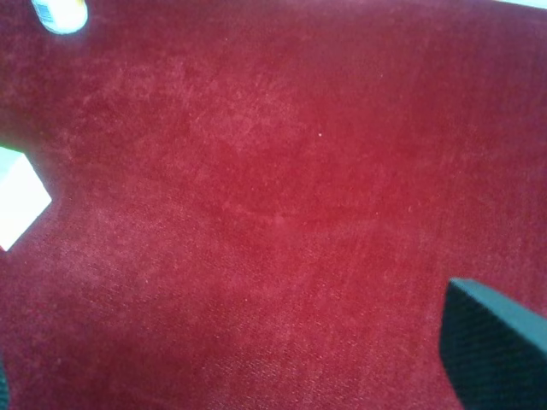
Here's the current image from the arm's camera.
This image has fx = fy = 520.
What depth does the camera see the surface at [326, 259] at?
That's 412 mm.
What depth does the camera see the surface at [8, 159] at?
That's 384 mm.
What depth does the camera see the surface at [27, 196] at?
That's 412 mm.
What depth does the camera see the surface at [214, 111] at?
That's 502 mm.
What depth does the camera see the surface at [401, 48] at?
That's 554 mm.
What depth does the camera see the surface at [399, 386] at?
That's 358 mm.
